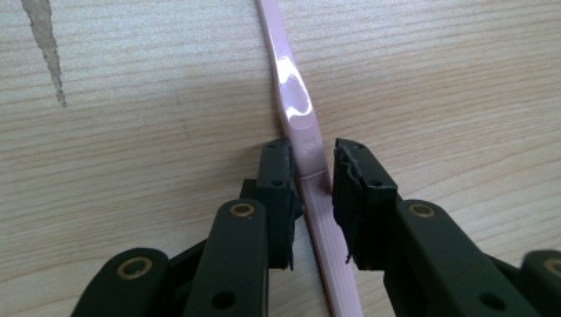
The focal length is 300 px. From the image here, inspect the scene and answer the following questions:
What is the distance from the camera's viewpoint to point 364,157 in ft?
0.278

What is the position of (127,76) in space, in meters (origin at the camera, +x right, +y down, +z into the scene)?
(-0.049, -0.026, 0.095)

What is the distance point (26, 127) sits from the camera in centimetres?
9.3

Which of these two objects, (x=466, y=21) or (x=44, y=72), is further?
(x=466, y=21)

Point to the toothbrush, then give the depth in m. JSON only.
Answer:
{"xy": [294, 104], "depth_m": 0.101}

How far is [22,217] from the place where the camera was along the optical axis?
98 millimetres

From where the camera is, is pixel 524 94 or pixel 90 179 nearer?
pixel 90 179

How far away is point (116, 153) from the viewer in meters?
0.099

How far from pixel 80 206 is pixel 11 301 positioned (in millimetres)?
41

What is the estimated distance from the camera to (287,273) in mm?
120

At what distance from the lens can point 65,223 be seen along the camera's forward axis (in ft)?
0.330

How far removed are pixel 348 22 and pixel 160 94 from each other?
0.227 feet

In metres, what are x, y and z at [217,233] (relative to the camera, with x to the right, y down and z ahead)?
(-0.013, 0.016, 0.063)

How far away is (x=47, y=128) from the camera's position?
0.094 m

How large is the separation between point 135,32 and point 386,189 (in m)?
0.088

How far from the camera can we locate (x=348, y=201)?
3.28 inches

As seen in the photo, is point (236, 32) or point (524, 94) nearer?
point (236, 32)

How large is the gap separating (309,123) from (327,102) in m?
0.022
